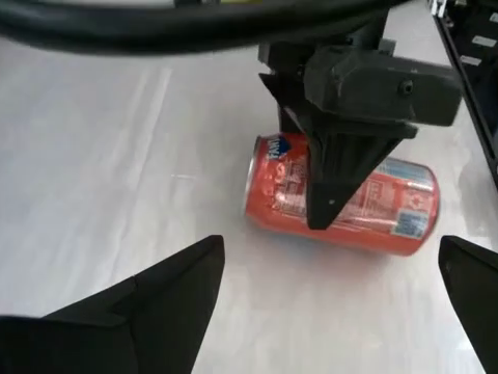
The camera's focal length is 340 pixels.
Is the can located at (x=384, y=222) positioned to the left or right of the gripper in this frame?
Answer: right
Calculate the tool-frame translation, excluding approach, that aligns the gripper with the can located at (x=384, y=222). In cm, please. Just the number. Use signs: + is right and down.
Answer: 3.8, 2.7
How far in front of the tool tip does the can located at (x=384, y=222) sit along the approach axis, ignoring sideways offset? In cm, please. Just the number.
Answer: 7.6
